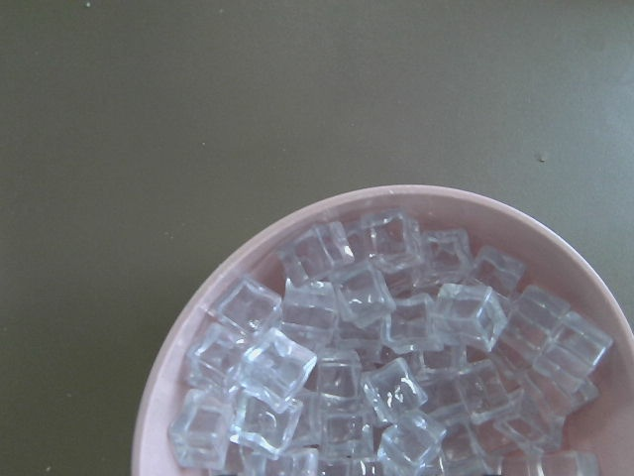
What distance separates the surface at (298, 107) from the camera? Maybe 26.5 cm.
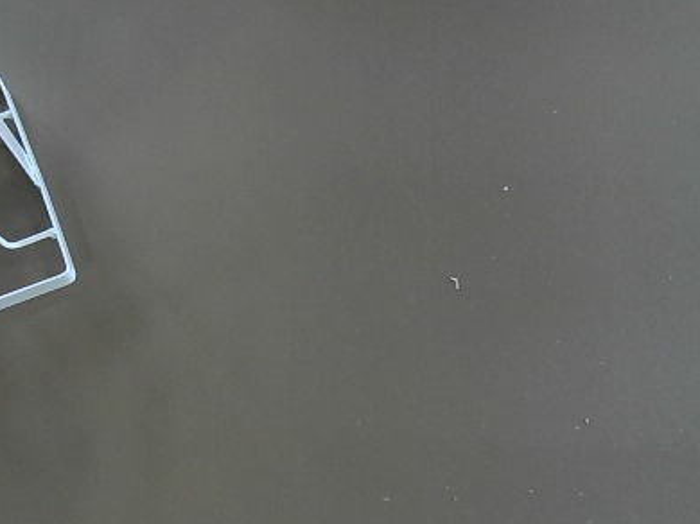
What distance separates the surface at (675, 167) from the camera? Maybe 49.8 cm.
